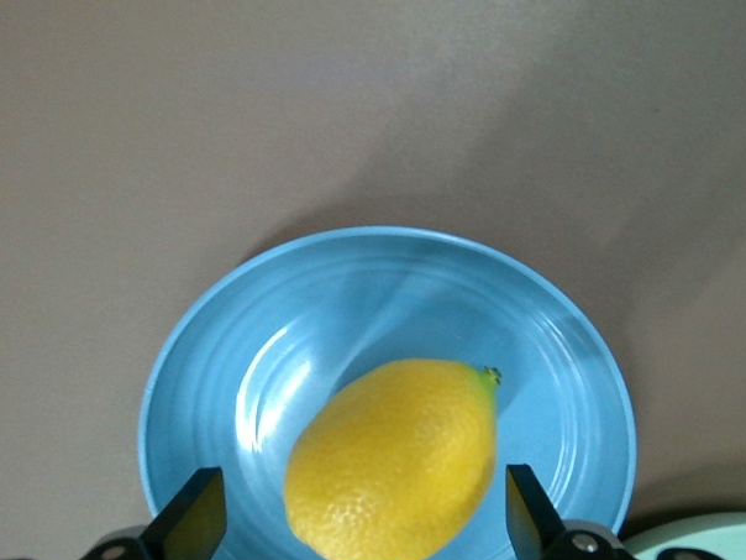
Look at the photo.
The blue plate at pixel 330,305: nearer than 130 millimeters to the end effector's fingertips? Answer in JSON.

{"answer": true}

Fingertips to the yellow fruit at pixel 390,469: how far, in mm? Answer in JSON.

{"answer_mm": 15}

